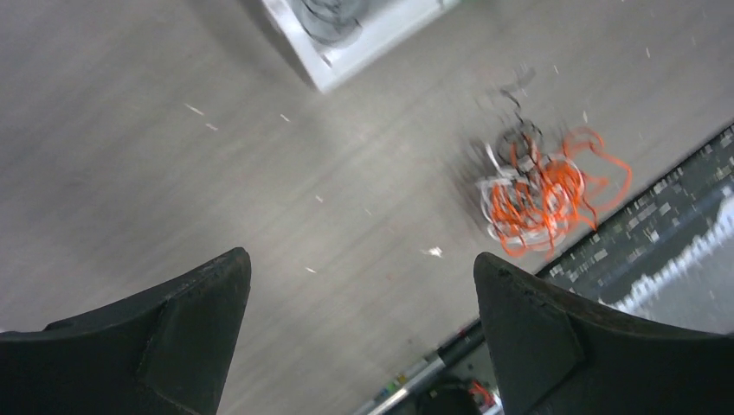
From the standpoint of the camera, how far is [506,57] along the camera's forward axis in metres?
0.317

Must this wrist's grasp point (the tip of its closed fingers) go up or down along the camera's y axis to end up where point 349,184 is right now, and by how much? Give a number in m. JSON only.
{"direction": "up", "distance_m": 0.040}

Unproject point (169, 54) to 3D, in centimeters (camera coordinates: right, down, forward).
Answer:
(-14.1, -11.1, 26.4)

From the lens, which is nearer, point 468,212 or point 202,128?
point 202,128

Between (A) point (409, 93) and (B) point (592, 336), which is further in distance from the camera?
(A) point (409, 93)

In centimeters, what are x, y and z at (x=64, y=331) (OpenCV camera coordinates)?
(-5.2, 2.1, 6.4)

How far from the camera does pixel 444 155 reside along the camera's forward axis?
1.099ft

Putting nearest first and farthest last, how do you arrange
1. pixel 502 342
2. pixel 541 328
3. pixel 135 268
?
pixel 541 328 → pixel 502 342 → pixel 135 268

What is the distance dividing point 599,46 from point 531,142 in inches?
3.96

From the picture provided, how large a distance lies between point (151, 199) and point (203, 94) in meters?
0.093

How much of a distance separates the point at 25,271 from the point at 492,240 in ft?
1.336

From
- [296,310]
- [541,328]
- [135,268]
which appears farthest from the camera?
[296,310]

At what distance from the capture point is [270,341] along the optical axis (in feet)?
1.194

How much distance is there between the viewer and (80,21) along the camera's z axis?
0.247 m

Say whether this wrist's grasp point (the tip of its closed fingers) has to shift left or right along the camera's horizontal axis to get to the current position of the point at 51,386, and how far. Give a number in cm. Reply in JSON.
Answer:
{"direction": "left", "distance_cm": 4.6}

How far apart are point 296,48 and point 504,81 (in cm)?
19.3

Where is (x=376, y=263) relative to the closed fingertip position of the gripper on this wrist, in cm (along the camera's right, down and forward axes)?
(1.1, 3.3, 20.9)

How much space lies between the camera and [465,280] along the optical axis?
1.274 ft

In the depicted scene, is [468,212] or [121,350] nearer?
[121,350]

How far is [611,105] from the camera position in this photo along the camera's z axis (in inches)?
13.92

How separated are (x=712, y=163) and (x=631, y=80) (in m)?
0.156

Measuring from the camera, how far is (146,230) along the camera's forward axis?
302 mm

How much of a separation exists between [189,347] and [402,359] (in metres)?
0.345

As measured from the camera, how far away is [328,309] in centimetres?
36.5

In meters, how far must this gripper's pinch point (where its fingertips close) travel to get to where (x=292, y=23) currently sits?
0.138

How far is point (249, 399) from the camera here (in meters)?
0.382

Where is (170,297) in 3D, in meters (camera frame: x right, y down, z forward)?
(-0.048, 0.022, 0.091)
